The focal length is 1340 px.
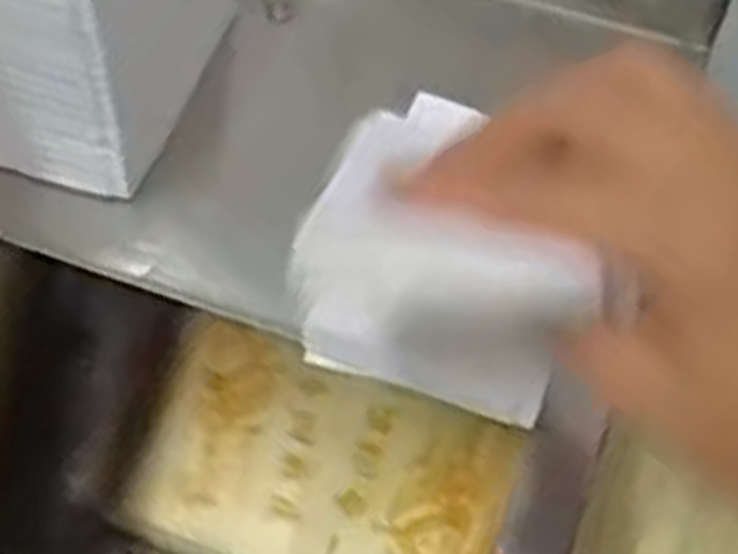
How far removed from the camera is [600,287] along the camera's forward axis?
0.301 m

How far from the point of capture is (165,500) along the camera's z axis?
0.516 m

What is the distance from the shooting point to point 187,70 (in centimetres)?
46.4

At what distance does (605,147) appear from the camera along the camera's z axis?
12.15 inches

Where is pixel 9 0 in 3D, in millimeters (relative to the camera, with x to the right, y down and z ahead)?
(-98, -76, 359)

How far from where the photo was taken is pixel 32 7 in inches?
14.11

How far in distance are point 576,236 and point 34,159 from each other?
189 mm

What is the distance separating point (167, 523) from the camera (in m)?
0.515

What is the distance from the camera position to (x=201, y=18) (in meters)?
0.462

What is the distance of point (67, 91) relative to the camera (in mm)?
381

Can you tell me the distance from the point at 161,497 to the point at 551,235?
0.263 metres

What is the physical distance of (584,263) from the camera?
0.301 meters

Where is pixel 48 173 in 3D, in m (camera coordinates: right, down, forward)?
(-0.101, -0.033, 0.415)

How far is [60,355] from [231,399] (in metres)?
0.069

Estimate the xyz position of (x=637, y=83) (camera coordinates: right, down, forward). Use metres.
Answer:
(0.062, -0.045, 0.320)
